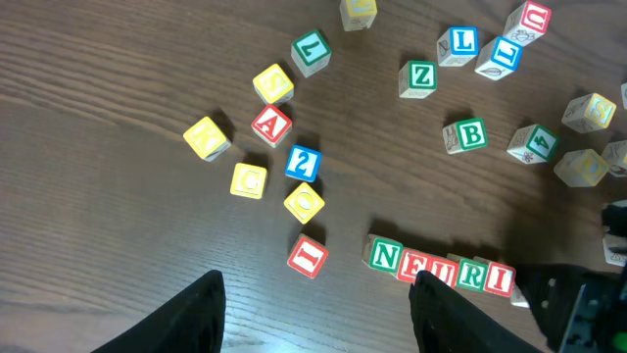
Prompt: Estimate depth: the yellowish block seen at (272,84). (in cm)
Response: 31.0cm.

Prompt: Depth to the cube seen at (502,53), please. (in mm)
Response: 333mm.

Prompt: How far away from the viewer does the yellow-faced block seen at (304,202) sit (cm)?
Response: 30.6cm.

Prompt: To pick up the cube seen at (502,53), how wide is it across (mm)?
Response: 39mm.

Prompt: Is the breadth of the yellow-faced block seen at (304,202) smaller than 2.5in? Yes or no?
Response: Yes.

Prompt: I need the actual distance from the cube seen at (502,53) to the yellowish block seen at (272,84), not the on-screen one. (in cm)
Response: 24.3cm.

